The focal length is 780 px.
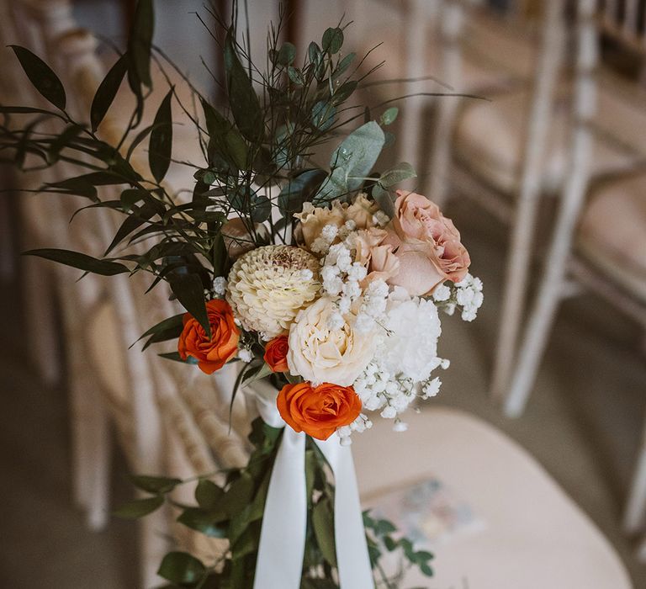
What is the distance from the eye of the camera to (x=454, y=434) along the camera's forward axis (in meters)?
1.19

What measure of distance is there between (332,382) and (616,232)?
3.98 feet

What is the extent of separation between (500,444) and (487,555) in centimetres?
21

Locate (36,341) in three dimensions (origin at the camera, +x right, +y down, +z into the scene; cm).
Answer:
(-75, 12, 204)

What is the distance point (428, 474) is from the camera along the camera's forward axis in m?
1.12

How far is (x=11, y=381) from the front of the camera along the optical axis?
208 cm

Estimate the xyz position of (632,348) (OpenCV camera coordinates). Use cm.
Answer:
(88, 15, 221)

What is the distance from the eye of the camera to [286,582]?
2.33ft

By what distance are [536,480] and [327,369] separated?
27.3 inches

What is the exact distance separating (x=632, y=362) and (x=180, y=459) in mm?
1460

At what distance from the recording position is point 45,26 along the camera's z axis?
106 centimetres

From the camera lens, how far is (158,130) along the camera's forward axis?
53 centimetres

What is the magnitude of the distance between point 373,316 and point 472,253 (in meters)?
2.09

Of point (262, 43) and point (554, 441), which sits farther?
point (262, 43)

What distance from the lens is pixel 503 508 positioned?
3.54ft

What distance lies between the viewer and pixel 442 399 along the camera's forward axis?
2021mm

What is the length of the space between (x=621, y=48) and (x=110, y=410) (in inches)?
112

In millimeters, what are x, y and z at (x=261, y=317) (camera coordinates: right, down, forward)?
(-44, 16, 554)

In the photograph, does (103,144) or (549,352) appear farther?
(549,352)

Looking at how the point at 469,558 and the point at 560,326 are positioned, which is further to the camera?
the point at 560,326

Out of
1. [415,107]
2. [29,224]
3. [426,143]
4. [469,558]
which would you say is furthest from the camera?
[426,143]

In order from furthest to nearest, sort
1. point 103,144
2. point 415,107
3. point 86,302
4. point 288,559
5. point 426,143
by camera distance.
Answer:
point 426,143 → point 415,107 → point 86,302 → point 288,559 → point 103,144

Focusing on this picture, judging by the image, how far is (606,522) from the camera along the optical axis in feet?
5.61
